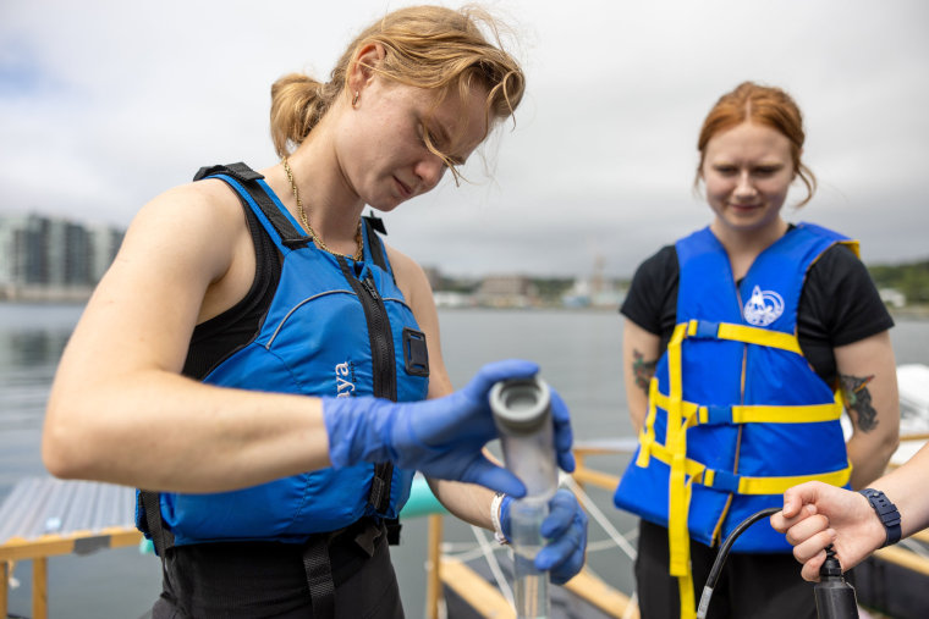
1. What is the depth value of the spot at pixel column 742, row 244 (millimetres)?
1304 millimetres
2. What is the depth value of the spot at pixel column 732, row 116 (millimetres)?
1244 millimetres
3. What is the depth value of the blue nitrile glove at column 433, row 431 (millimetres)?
578 millimetres
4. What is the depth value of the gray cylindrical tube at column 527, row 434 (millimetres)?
553 millimetres
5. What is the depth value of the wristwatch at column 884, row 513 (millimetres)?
873 millimetres
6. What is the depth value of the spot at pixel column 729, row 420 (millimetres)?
1180 millimetres
